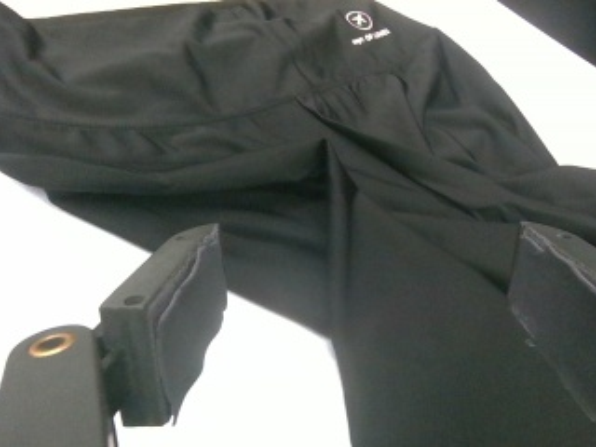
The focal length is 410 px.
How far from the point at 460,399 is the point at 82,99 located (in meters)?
0.250

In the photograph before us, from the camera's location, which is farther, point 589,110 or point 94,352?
point 589,110

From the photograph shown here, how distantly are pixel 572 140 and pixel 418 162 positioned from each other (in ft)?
0.584

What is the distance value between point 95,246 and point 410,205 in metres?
0.168

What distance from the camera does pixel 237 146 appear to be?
0.239 meters

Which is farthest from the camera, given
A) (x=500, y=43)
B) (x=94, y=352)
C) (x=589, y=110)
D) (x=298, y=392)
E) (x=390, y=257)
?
(x=500, y=43)

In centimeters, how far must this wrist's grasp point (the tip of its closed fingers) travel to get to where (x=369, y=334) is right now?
8.6

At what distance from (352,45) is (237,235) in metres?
0.222

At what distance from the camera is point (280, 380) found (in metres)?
0.164

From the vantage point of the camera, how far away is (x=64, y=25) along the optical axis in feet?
0.887

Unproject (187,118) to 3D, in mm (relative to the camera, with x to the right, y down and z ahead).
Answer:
(-65, -62, 243)

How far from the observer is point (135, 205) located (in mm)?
200

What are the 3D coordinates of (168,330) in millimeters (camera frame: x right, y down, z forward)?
(-22, 19, 72)

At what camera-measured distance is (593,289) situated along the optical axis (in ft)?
0.223

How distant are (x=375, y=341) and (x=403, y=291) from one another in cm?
3.3

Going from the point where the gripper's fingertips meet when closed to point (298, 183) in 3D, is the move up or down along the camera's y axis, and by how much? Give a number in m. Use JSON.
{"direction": "up", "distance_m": 0.028}

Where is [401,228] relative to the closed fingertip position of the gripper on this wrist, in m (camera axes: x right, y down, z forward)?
(0.040, -0.005, 0.113)

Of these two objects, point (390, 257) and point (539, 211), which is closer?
point (390, 257)

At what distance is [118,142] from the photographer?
0.221m

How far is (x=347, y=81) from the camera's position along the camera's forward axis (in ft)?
0.999

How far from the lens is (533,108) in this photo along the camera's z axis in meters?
0.347

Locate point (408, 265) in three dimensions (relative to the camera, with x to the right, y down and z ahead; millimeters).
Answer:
(59, 22, 212)

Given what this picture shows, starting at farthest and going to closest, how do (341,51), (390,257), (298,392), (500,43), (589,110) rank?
(500,43) > (589,110) > (341,51) > (390,257) > (298,392)

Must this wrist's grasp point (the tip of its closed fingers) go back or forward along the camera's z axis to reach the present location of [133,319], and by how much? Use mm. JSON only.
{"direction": "back", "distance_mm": 46}

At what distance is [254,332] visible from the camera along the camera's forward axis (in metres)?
0.174

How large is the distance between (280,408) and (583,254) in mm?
123

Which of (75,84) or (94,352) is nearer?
(94,352)
